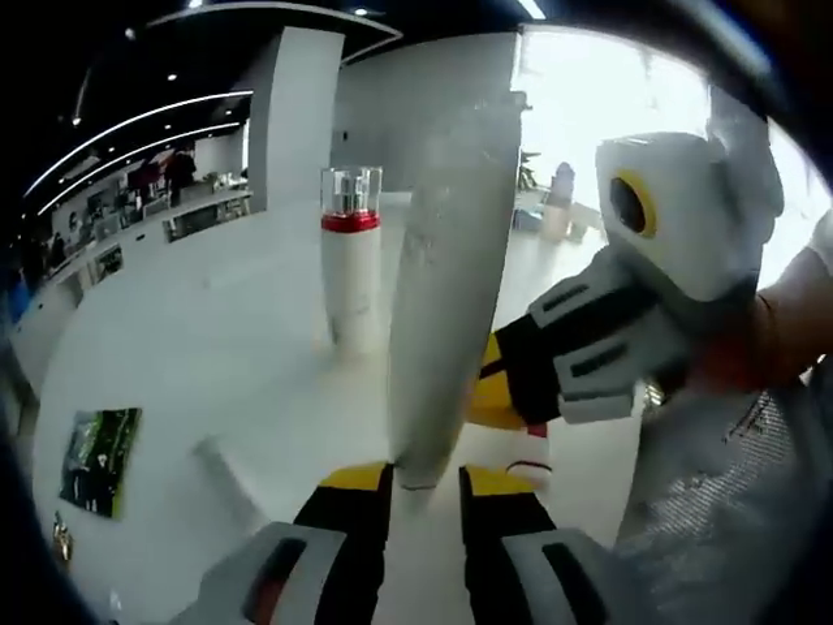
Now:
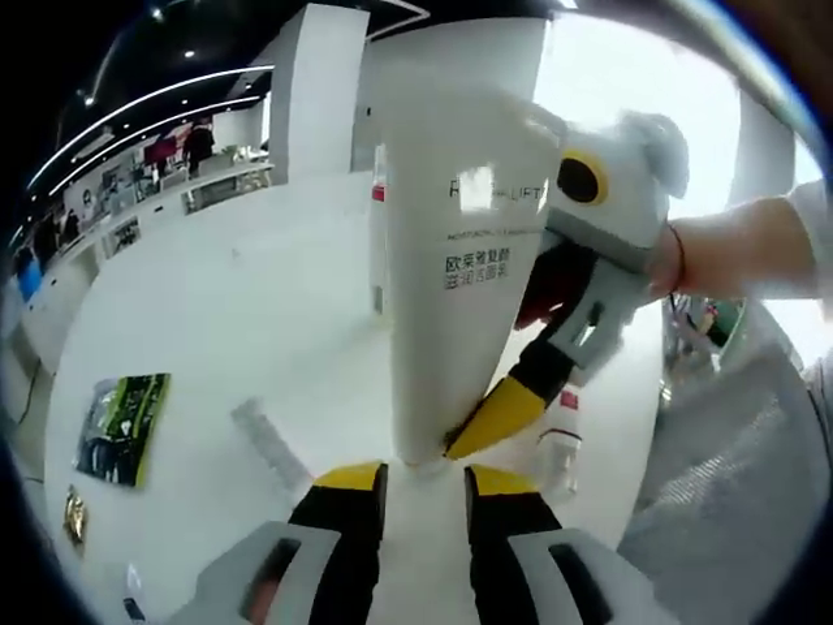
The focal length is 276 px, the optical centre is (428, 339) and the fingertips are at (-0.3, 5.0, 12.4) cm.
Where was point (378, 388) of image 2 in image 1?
[335, 421]
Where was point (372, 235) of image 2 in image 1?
[324, 265]
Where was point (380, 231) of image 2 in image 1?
[329, 261]
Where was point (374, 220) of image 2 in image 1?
[324, 250]
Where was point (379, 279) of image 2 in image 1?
[333, 310]
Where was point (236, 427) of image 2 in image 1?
[198, 463]
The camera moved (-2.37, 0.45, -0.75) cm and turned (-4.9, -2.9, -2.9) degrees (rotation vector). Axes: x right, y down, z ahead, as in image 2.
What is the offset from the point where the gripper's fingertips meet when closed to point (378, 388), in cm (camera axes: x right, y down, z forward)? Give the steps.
Match in image 1: (335, 421)
Lens distortion: too large to triangulate
Depth ≈ 20.6 cm
Right of the camera = (x - centre x) * depth / focal length = (378 - 428) * 20.6 / 276 = -3.7 cm
Down from the camera = (y - centre y) * depth / focal length = (388 - 339) * 20.6 / 276 = 3.7 cm
Offset = (right, down, depth) - fingertips = (-3.7, 3.7, 20.6) - (-0.3, 5.0, 12.4) = (-3.4, -1.3, 8.2) cm
Between the fingers? no
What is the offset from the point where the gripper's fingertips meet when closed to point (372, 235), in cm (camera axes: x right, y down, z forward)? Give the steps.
Match in image 1: (324, 265)
Lens distortion: too large to triangulate
Depth ≈ 20.6 cm
Right of the camera ≈ -4.4 cm
Down from the camera ≈ -8.4 cm
Offset = (right, down, depth) - fingertips = (-4.4, -8.4, 20.6) - (-0.3, 5.0, 12.4) = (-4.1, -13.4, 8.2) cm
Between the fingers? no
